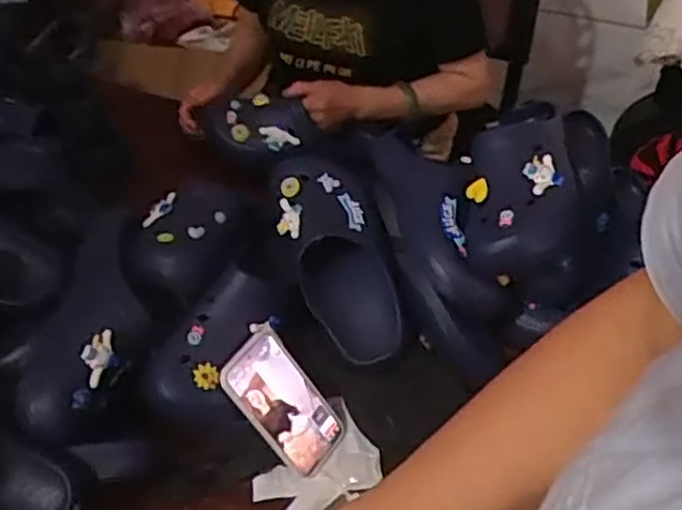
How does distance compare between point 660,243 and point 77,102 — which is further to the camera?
point 77,102

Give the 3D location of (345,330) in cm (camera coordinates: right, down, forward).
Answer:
(0.6, 8.9, 86.1)

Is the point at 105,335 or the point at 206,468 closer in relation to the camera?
the point at 105,335

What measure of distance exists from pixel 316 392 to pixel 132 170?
1.222 ft

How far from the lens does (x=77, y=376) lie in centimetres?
78.1

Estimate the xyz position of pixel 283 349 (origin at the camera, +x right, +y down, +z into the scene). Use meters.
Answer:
(-0.065, 0.107, 0.823)

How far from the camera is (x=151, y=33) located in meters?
1.932

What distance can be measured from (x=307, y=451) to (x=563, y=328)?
0.468 metres

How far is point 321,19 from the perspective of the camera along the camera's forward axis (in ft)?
3.742

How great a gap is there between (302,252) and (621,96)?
1.403 meters

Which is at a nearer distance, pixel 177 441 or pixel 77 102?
pixel 177 441

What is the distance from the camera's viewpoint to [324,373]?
0.878 metres

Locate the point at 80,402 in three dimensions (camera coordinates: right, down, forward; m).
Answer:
(-0.266, 0.151, 0.749)

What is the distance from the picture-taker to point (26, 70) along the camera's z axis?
1.098 meters

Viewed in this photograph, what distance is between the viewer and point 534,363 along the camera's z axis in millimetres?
425

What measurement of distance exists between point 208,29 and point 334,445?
1.393 metres

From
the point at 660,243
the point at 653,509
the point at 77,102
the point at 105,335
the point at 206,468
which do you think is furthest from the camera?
the point at 77,102

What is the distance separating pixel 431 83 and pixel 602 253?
419mm

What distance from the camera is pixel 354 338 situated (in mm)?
863

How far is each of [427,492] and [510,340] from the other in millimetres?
536

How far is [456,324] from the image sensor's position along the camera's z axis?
0.882 metres

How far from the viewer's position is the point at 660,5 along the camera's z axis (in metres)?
1.106

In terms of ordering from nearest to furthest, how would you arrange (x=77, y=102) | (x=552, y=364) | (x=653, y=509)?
(x=653, y=509) → (x=552, y=364) → (x=77, y=102)
